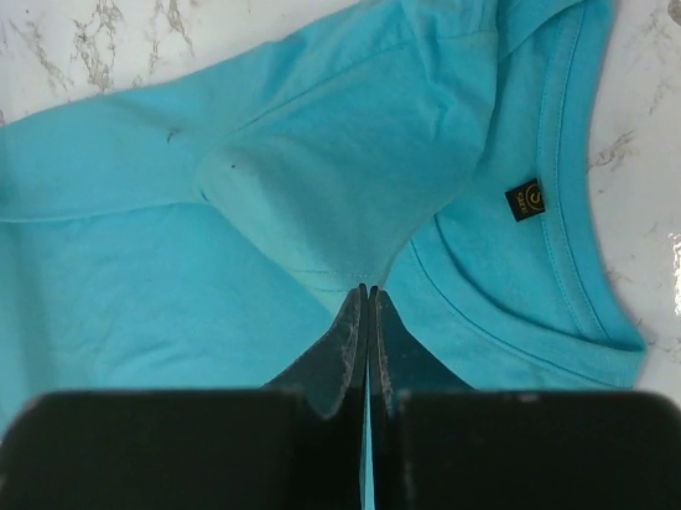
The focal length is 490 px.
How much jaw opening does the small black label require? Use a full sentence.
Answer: The span of the small black label from edge to edge is 1.6 centimetres.
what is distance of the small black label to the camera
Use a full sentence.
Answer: Measured from the camera, the small black label is 23.5 centimetres away.
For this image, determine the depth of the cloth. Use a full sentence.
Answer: The cloth appears at a camera distance of 36.4 centimetres.
